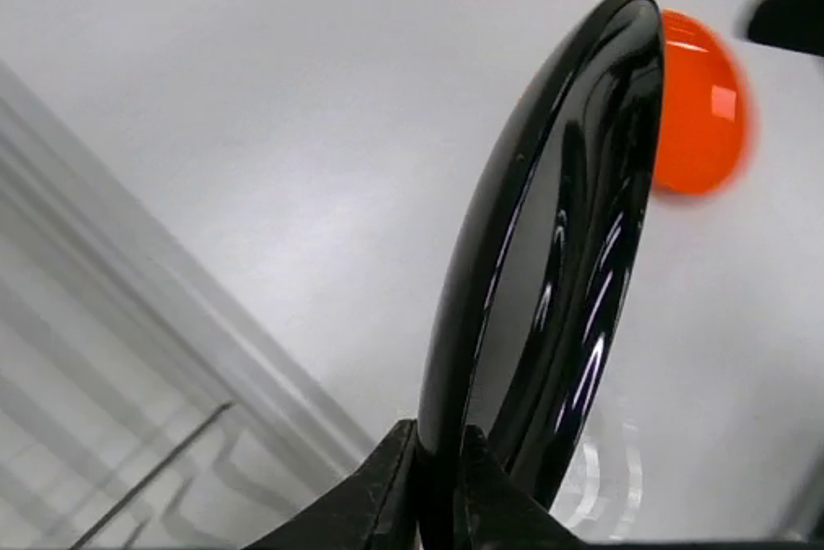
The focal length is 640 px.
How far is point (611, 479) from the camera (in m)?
0.464
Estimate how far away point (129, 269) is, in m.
0.349
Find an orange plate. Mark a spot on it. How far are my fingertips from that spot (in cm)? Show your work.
Where the fingertips would meet: pixel (436, 436), depth: about 14.9 cm
Orange plate: pixel (704, 130), depth: about 51.8 cm
Forward = object depth - fingertip depth = 51.8 - 14.9 = 36.9 cm
Right of the fingertips: about 20.5 cm
Down from the fingertips: about -20.9 cm
Distance = sqrt(forward^2 + right^2 + down^2) = sqrt(36.9^2 + 20.5^2 + (-20.9)^2) = 47.1 cm
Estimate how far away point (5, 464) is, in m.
0.321
